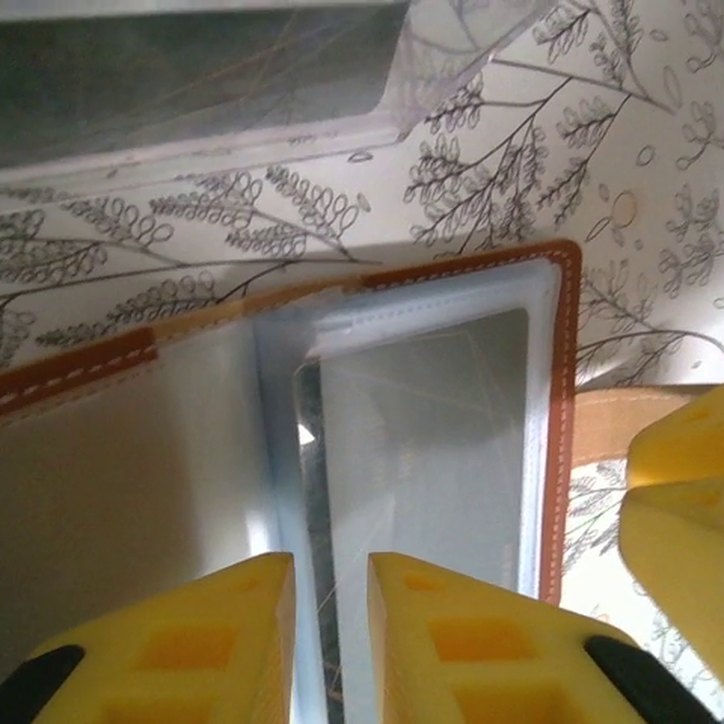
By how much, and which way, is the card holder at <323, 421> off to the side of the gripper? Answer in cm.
Left by 0.2 centimeters
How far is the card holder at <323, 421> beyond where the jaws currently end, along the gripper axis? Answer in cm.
1.6 centimeters
